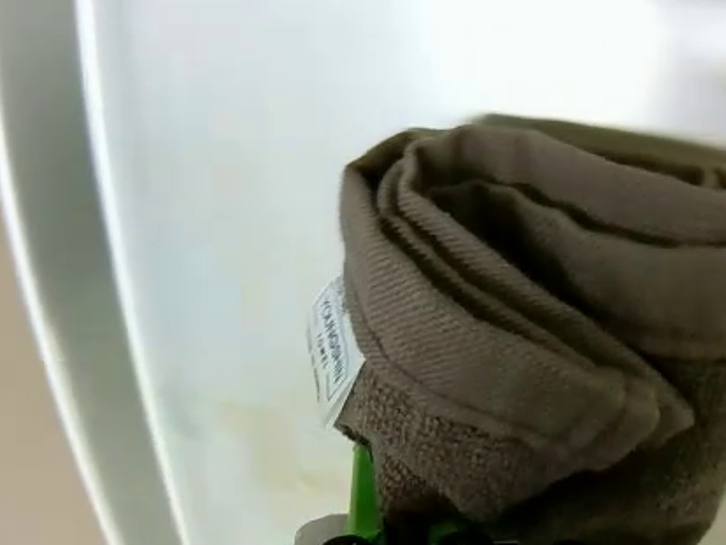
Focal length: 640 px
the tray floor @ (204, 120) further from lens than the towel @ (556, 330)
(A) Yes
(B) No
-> (A) Yes
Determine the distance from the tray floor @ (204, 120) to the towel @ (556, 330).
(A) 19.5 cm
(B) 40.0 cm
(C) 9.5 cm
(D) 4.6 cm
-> (C) 9.5 cm
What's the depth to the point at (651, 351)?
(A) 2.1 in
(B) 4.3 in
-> (B) 4.3 in
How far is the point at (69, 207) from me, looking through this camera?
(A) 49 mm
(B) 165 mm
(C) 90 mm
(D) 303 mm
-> (B) 165 mm
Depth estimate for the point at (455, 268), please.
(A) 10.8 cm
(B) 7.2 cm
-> (A) 10.8 cm
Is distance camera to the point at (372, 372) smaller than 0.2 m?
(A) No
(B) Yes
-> (B) Yes
